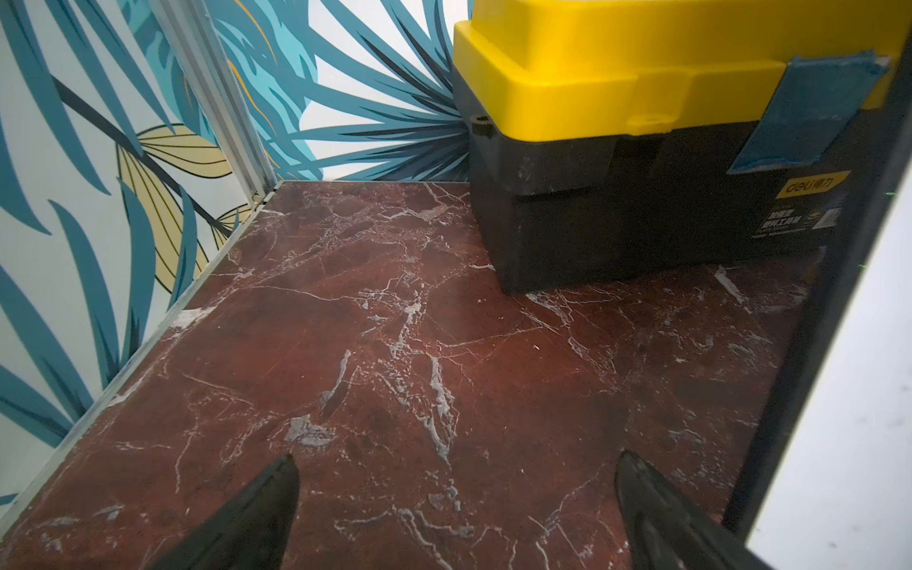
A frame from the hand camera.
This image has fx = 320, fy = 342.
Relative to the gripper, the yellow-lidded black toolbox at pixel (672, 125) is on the right.
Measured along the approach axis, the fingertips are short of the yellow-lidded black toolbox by 12.5 cm.
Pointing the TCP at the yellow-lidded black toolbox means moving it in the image up.
